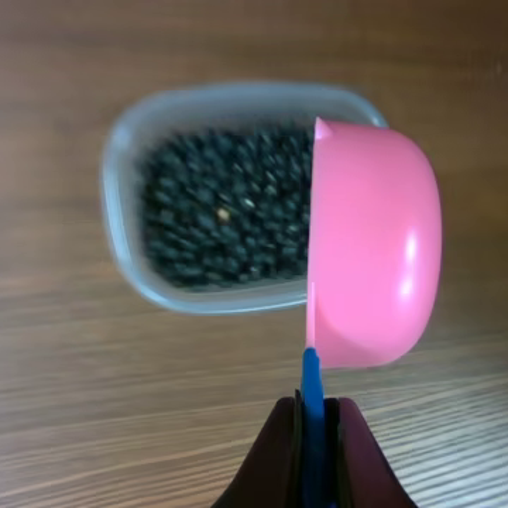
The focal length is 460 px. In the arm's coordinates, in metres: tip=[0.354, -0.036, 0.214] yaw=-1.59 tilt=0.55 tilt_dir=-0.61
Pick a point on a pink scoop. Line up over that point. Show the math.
Pink scoop: pixel (376, 205)
Spot straight below the gripper: (210, 310)
Offset right in the picture ~ 0.020 m
Offset up in the picture ~ 0.047 m
Picture right, in the arm's axes = (cos(yaw), sin(yaw)) = (cos(-1.59), sin(-1.59)) = (-0.019, -1.000)
Picture up, in the arm's axes = (-sin(yaw), cos(yaw)) = (1.000, -0.019)
Move = offset right * picture right + offset up * picture up = 0.020 * (-0.019, -1.000) + 0.047 * (1.000, -0.019) = (0.047, -0.021) m
Target = tip + move = (0.354, -0.036) + (0.047, -0.021) = (0.401, -0.057) m
Distance to move = sqrt(0.047**2 + (-0.021)**2) = 0.051 m
Lined up to begin with (within 0.02 m)? 0.051 >= 0.02, so no
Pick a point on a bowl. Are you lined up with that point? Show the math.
Bowl: pixel (234, 105)
Spot straight below the gripper: (210, 310)
Offset right in the picture ~ 0.005 m
Offset up in the picture ~ 0.118 m
Picture right, in the arm's axes = (cos(yaw), sin(yaw)) = (cos(-1.59), sin(-1.59)) = (-0.019, -1.000)
Picture up, in the arm's axes = (-sin(yaw), cos(yaw)) = (1.000, -0.019)
Move = offset right * picture right + offset up * picture up = 0.005 * (-0.019, -1.000) + 0.118 * (1.000, -0.019) = (0.118, -0.007) m
Target = tip + move = (0.354, -0.036) + (0.118, -0.007) = (0.472, -0.043) m
Distance to move = sqrt(0.118**2 + (-0.007)**2) = 0.118 m
Lined up (within 0.02 m)? 0.118 >= 0.02, so no
